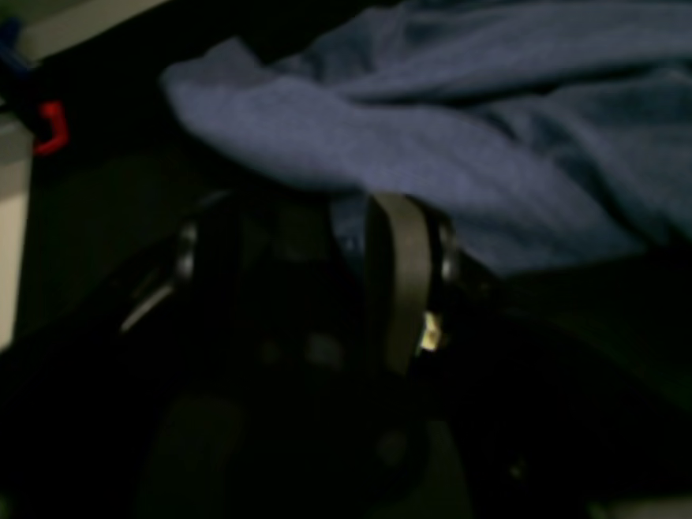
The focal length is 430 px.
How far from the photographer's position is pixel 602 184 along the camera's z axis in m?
0.20

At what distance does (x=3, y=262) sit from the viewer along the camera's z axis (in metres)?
0.35

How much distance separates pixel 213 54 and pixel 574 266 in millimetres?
307

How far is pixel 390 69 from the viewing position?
30.0cm

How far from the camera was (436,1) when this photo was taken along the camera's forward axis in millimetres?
315

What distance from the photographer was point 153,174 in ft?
1.11

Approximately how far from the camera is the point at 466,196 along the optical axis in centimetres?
20.6

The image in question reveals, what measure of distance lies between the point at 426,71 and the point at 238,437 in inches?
10.06

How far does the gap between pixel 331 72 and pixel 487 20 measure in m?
0.11

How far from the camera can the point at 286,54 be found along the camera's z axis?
0.34 meters

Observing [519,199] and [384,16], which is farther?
[384,16]

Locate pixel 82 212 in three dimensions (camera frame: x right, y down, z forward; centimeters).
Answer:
(-22.3, -4.0, 34.5)

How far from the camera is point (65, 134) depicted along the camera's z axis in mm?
392

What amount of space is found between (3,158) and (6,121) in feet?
0.19

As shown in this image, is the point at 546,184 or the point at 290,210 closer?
the point at 546,184

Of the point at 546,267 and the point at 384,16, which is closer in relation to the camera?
the point at 546,267

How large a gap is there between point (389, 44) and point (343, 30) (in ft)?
0.13

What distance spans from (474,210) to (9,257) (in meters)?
0.38

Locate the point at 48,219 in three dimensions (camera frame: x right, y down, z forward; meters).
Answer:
(-0.260, -0.035, 0.354)

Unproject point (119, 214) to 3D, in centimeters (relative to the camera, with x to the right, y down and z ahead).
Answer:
(-18.3, -3.6, 33.2)

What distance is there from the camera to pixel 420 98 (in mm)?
286
